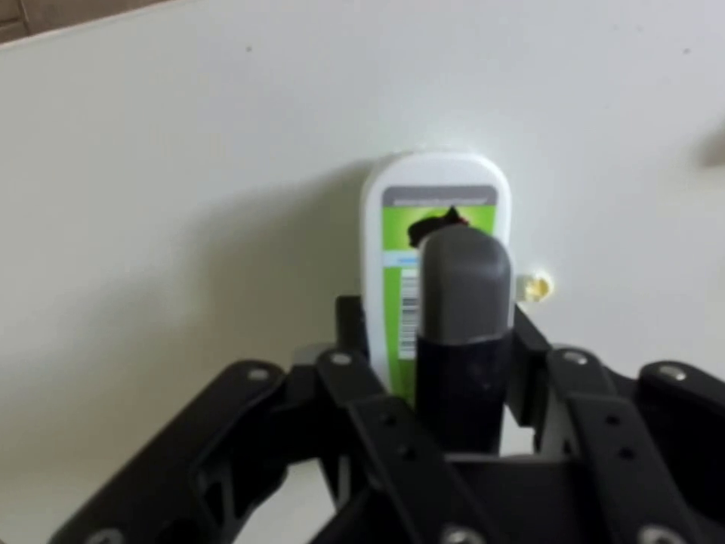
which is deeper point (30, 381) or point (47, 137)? Point (30, 381).
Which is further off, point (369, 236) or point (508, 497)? Point (369, 236).
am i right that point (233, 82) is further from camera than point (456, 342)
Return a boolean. True
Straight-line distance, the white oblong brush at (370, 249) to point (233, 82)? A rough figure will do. About 8 centimeters.
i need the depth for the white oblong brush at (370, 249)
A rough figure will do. About 14 centimeters.
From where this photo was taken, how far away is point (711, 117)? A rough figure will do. About 16 centimeters.
